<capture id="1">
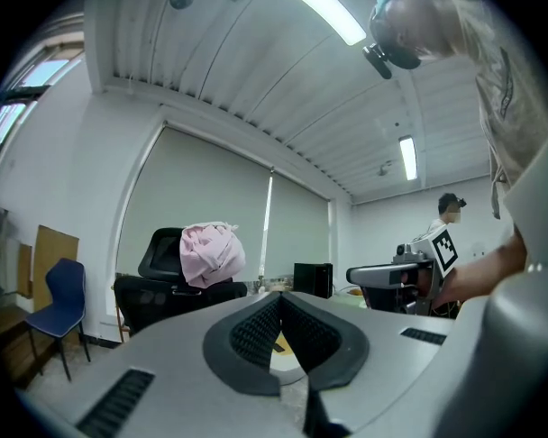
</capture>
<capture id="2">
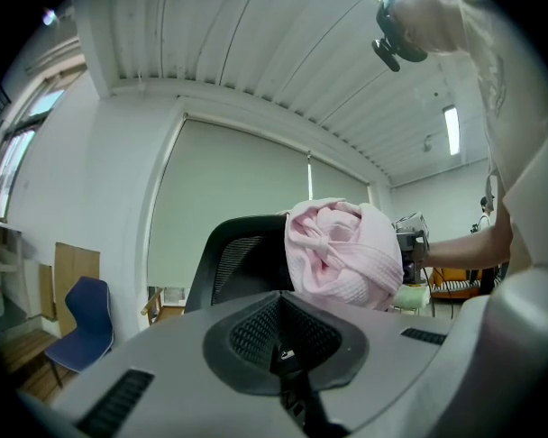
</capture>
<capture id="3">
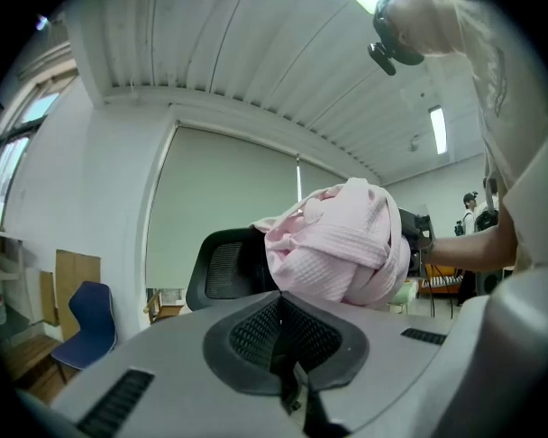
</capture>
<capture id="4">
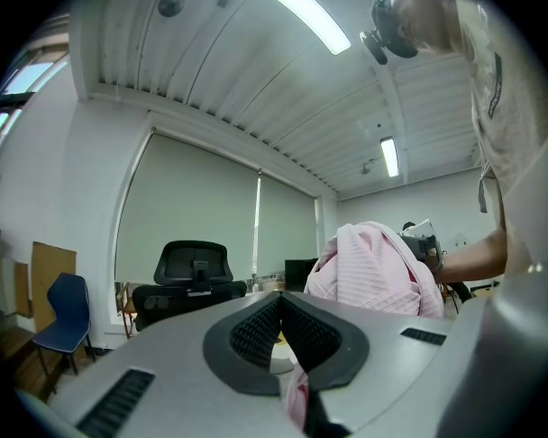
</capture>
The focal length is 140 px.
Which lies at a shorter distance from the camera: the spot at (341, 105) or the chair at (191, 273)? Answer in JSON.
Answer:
{"result": "chair at (191, 273)"}
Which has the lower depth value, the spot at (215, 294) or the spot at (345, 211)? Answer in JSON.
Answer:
{"result": "spot at (215, 294)"}
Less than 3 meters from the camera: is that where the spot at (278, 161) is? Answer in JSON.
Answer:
{"result": true}
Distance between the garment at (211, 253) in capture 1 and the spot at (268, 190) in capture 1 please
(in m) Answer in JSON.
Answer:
{"result_m": 1.92}
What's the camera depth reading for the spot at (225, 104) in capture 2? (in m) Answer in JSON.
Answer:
{"result_m": 1.29}
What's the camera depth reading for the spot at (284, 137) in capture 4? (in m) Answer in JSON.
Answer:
{"result_m": 2.03}
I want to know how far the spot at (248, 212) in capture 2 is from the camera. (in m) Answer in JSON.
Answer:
{"result_m": 1.44}
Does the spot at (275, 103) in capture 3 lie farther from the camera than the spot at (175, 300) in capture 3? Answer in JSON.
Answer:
{"result": true}
